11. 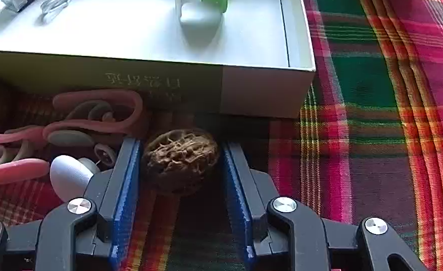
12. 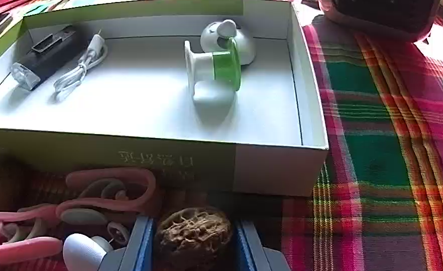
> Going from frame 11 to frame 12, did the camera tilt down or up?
up
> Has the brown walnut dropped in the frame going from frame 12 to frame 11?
no
